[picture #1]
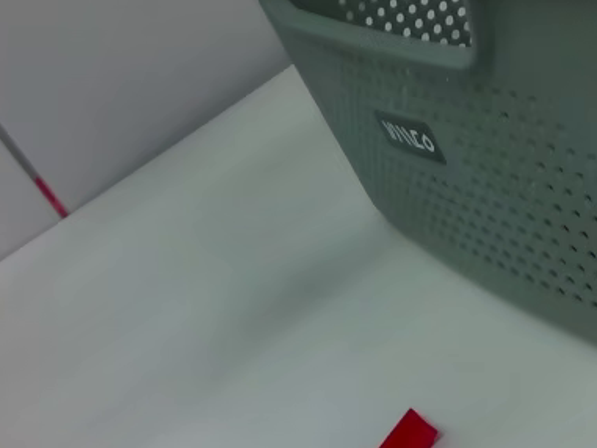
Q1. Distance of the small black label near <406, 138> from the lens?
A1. Roughly 448 millimetres.

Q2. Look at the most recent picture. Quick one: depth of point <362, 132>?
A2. It's roughly 505 millimetres from the lens.

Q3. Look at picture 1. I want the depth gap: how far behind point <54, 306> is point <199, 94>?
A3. It's 162 millimetres deeper.

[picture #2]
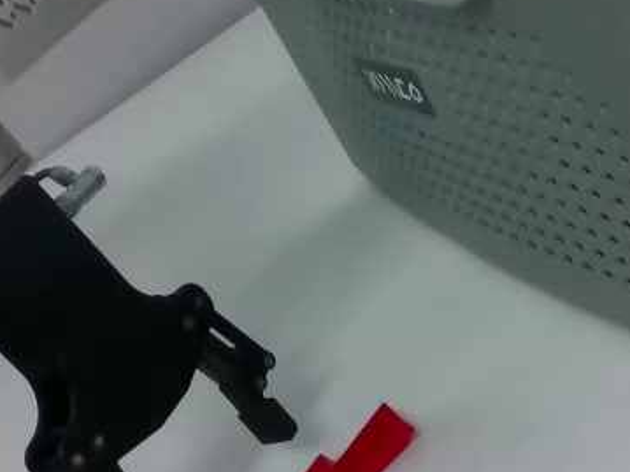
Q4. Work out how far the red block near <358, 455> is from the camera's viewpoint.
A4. Estimated at 420 millimetres.

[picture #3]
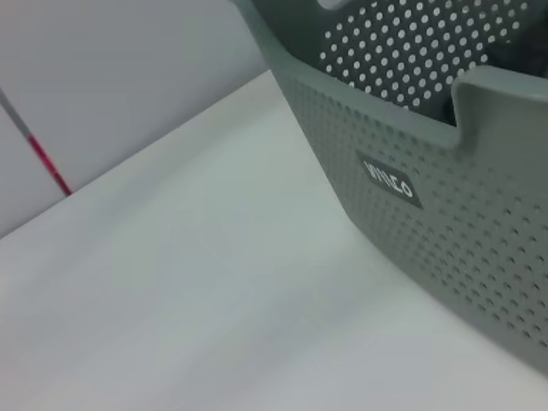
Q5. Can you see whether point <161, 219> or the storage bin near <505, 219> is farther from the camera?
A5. Farther: point <161, 219>

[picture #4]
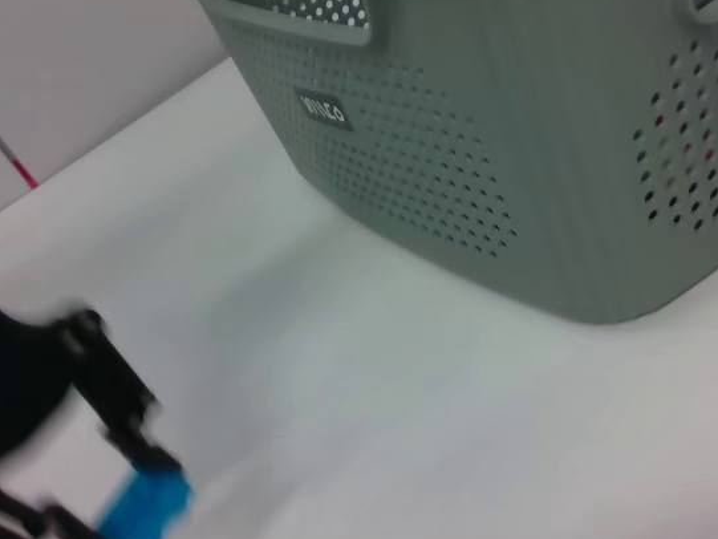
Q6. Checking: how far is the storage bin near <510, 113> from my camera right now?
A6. The camera is 310 millimetres from the storage bin near <510, 113>.

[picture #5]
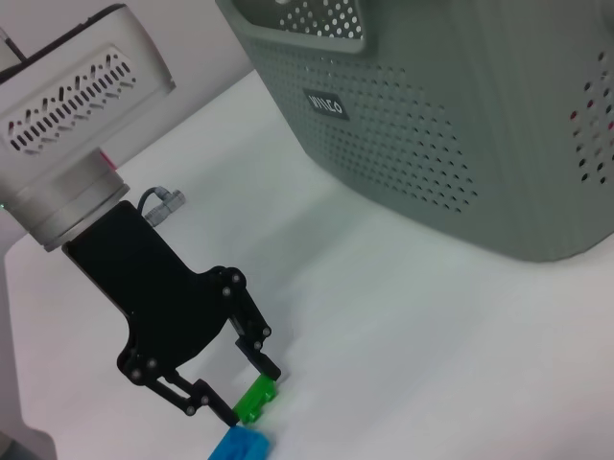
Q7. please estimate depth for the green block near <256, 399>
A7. 372 millimetres.

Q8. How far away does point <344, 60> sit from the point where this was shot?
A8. 351 millimetres or so.

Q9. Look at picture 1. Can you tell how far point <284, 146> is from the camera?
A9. About 765 millimetres from the camera.

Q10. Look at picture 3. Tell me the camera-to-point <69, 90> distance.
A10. It's about 837 millimetres away.

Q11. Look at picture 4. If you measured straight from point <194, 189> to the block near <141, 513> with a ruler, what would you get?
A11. ~383 millimetres

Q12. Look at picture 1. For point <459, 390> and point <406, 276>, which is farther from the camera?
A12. I'd go with point <406, 276>.

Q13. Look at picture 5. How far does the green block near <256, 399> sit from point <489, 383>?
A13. Roughly 144 millimetres.

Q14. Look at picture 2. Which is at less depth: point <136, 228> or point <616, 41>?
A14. That's point <616, 41>.

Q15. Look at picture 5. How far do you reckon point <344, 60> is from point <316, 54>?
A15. Around 31 millimetres, point to point.

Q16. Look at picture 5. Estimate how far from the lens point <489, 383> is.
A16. It's roughly 321 millimetres from the lens.

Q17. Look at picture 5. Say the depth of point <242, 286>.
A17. Approximately 351 millimetres.

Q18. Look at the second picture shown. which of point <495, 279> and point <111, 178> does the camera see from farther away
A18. Point <111, 178> is the farther one.

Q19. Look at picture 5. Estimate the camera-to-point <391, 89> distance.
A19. Somewhere near 335 millimetres.

